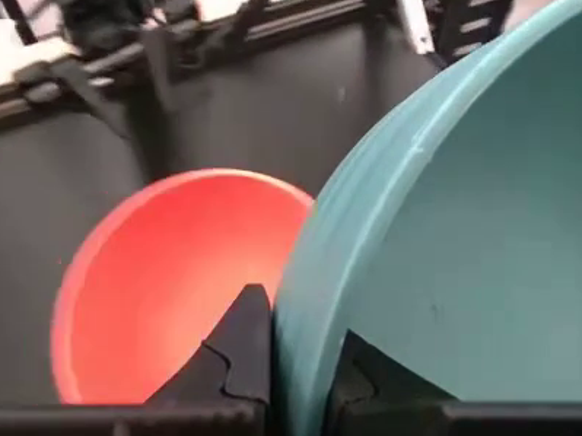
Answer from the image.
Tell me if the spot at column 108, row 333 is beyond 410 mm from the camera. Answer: No
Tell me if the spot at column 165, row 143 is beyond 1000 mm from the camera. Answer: No
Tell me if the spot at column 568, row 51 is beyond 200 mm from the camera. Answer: No
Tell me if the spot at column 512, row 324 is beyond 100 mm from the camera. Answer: Yes
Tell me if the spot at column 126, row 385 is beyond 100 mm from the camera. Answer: Yes
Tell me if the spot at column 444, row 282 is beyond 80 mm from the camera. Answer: Yes
